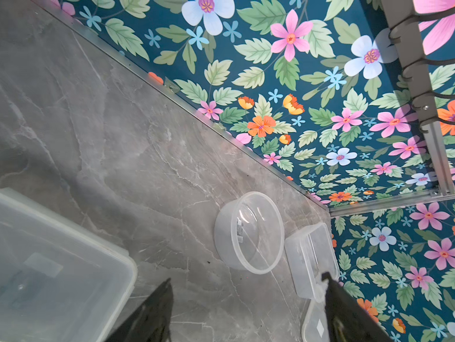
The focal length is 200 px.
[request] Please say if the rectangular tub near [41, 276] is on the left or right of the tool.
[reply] left
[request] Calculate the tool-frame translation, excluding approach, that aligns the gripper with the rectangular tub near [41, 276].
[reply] 25.5 centimeters left, 11.6 centimeters down
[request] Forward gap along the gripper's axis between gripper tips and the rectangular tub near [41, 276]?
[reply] 9.9 centimeters
